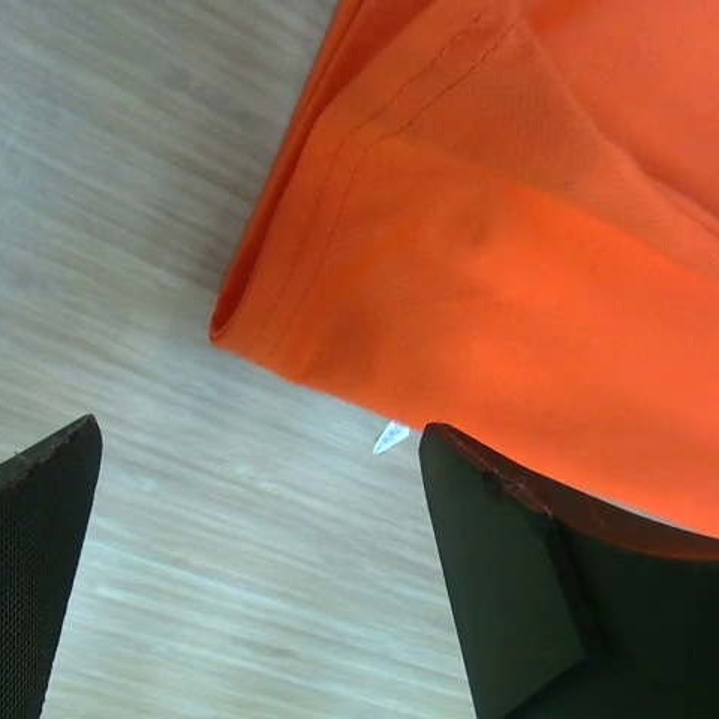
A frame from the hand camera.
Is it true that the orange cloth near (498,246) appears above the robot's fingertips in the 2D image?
Yes.

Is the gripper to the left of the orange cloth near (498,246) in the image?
Yes

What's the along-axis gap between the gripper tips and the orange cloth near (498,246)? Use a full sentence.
Projected onto the approach axis, the distance from the fingertips to the orange cloth near (498,246) comes to 0.059m.

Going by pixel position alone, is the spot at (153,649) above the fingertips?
No.

